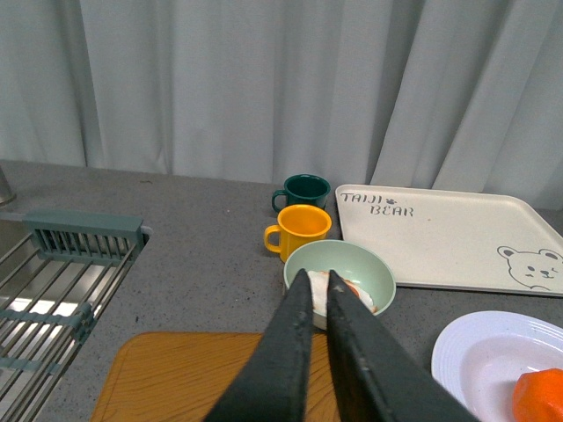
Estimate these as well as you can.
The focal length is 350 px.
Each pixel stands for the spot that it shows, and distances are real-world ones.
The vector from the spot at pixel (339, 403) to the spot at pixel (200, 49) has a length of 61.7 cm.
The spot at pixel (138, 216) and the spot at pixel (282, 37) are 38.7 cm apart.
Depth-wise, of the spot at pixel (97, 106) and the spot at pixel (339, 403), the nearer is the spot at pixel (339, 403).
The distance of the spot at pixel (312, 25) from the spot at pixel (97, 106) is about 41.7 cm.
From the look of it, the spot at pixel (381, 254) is 54.6 cm from the camera.
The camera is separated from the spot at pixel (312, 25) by 55.7 cm.
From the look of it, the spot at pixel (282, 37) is 57.3 cm from the camera.
